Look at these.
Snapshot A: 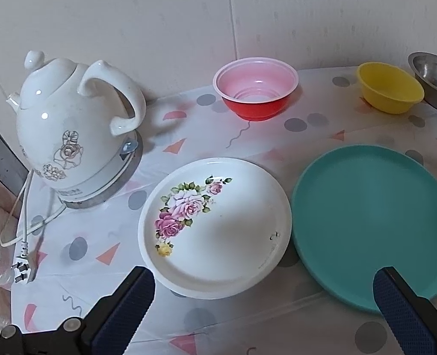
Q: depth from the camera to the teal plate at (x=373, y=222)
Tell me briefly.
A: I'd say 24.1 cm.
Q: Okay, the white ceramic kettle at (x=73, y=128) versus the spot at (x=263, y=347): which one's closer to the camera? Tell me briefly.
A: Closer: the spot at (x=263, y=347)
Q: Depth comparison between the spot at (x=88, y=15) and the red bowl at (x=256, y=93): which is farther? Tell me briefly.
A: The red bowl at (x=256, y=93) is deeper.
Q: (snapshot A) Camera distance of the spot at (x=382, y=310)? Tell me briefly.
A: Depth: 8.3 cm.
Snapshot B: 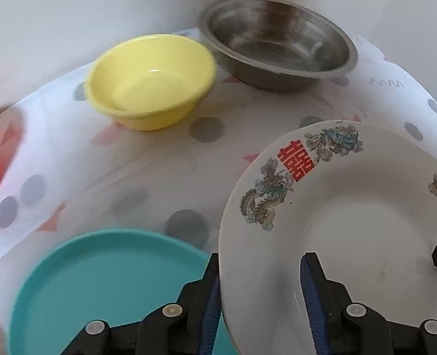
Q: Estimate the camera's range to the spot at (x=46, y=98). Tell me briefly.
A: About 25.1 cm.
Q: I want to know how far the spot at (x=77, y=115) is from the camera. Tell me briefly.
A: Depth: 23.9 cm.
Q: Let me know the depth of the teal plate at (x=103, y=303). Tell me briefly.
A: Its depth is about 15.9 cm.
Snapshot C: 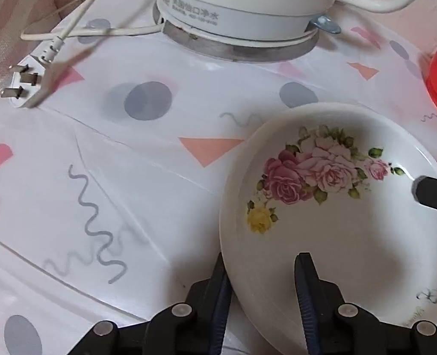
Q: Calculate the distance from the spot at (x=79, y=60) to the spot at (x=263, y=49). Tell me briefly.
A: It's about 14.2 cm.
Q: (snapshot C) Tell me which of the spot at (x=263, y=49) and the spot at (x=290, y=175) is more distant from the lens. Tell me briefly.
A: The spot at (x=263, y=49) is the more distant one.
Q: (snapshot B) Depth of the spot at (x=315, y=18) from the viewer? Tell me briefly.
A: The depth is 27.6 cm.
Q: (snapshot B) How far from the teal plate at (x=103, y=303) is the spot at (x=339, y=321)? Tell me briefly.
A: 16.0 cm
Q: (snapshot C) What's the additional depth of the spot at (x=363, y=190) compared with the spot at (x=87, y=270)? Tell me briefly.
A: The spot at (x=363, y=190) sits 2.8 cm further back.
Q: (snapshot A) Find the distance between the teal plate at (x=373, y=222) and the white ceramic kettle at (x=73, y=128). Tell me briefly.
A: It comes to 34.0 cm.
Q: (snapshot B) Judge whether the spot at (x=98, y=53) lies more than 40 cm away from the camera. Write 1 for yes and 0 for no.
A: 0
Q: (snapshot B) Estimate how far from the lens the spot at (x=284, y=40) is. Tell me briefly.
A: Depth: 30.0 cm.
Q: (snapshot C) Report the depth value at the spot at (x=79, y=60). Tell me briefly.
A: Estimated at 17.0 cm.
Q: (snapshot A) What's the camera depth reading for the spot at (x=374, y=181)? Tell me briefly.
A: 26.9 cm.
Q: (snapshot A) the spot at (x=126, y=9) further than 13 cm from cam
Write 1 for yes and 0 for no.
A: 1
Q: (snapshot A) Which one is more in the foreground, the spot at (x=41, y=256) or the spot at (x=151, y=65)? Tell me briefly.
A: The spot at (x=41, y=256) is closest.
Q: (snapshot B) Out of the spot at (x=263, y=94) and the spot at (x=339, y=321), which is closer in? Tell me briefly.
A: It's the spot at (x=339, y=321).
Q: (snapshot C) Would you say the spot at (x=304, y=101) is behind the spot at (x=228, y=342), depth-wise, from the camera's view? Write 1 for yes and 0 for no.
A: 1
